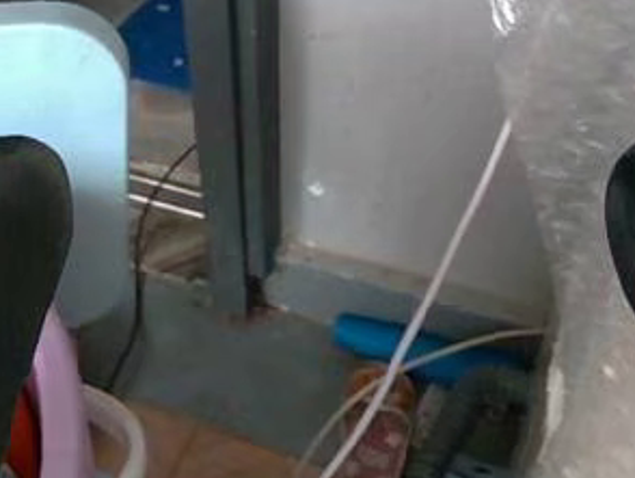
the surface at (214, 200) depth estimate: 0.948 metres
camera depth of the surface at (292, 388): 0.976 metres
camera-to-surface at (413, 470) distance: 0.923 metres
